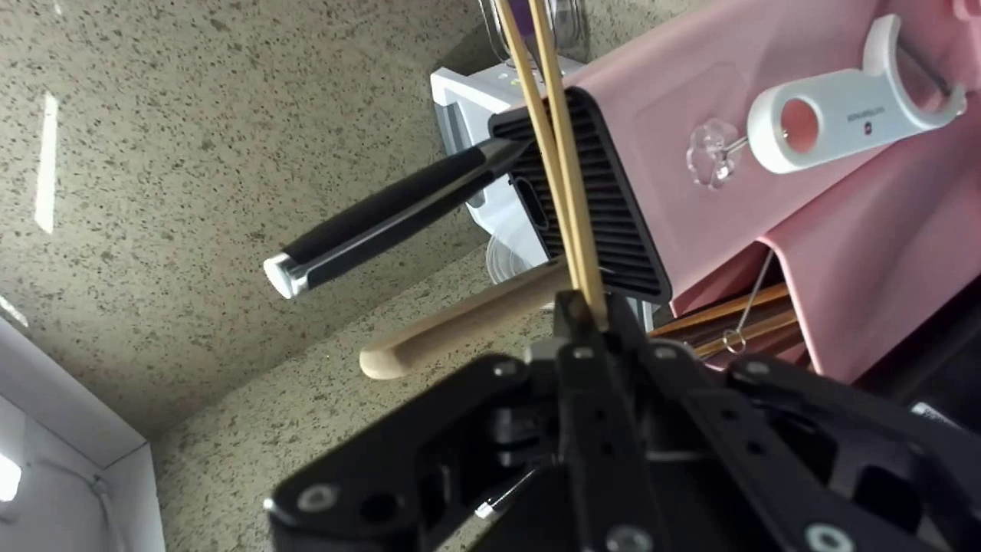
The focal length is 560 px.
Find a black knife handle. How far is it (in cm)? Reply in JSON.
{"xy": [392, 219], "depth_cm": 21.6}
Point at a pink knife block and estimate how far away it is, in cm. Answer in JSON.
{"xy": [686, 125], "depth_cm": 21.3}
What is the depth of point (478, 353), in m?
0.635
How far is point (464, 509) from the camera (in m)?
0.109
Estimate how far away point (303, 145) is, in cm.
57.4
